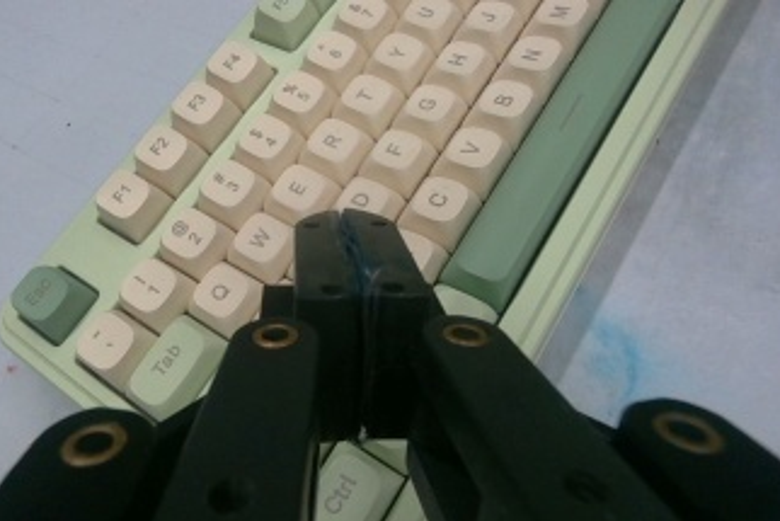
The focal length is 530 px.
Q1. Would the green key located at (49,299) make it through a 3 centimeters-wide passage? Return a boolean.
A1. true

